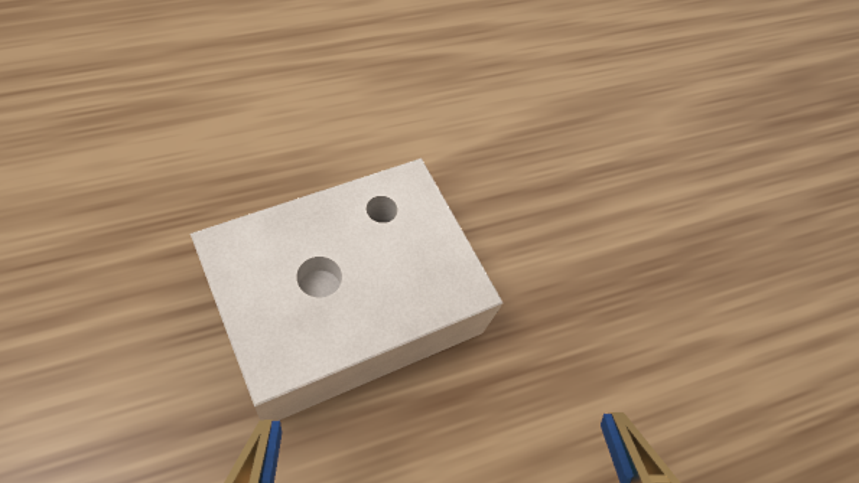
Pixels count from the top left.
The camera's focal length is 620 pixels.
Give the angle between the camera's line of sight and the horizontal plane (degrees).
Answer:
approx. 60 deg
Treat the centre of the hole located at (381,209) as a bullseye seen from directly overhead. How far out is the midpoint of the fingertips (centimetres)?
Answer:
approx. 7.4 cm
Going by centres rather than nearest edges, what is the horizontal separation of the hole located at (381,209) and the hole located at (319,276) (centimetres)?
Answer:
approx. 3.1 cm
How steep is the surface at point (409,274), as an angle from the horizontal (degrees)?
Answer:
approx. 0 deg
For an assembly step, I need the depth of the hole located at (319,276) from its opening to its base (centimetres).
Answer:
approx. 1.0 cm
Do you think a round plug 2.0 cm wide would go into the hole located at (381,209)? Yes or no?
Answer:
no
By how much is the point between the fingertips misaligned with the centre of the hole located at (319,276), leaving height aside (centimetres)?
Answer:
approx. 5.7 cm
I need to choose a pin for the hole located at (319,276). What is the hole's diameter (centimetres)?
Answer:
approx. 1.3 cm
